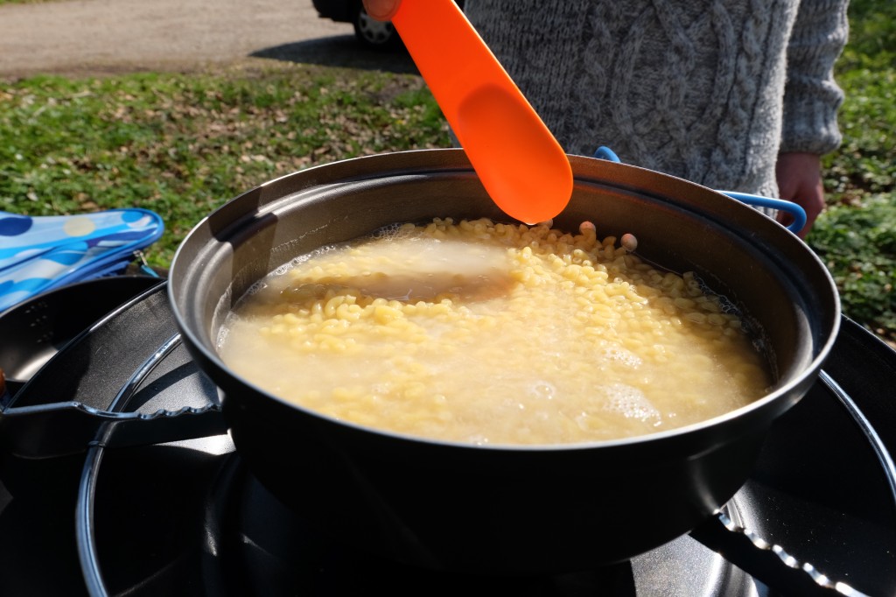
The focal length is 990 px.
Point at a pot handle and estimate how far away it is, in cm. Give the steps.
Location: (739, 197)
Opposite edges: (596, 151), (806, 219)
Apparent size = √((806 − 596)² + (219 − 151)²) = 221 px
True size ≈ 8.8 cm
Depth = focal length × true size ÷ apparent size = 990 × 8.8 ÷ 221 = 39.4 cm
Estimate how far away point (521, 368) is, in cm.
35.8
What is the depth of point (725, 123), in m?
0.488
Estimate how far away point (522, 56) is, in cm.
50.5
